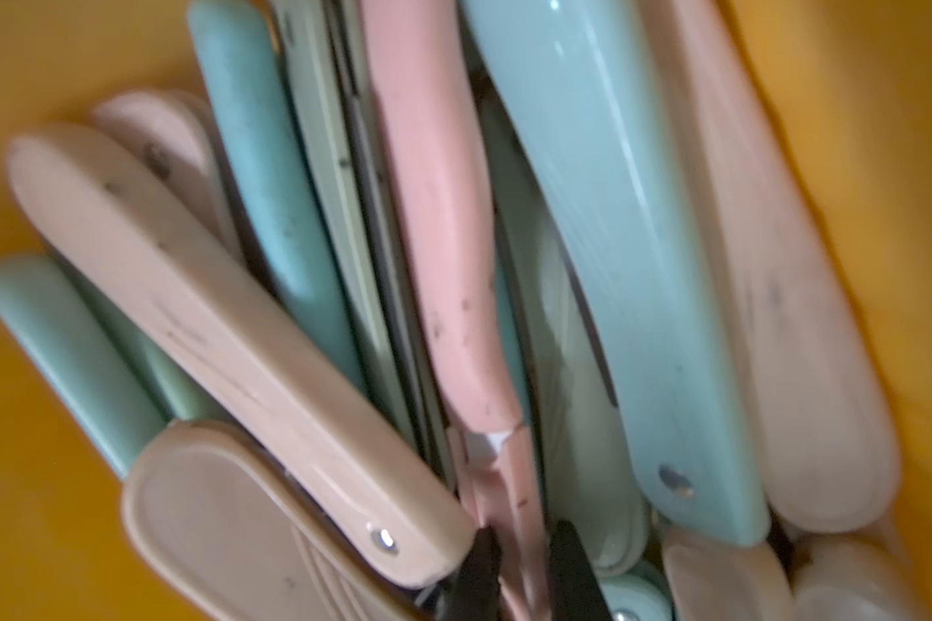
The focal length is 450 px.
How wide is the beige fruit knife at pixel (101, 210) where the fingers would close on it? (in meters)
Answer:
0.017m.
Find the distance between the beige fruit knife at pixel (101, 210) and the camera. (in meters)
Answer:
0.068m.
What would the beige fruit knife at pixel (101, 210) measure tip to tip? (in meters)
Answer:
0.091m.
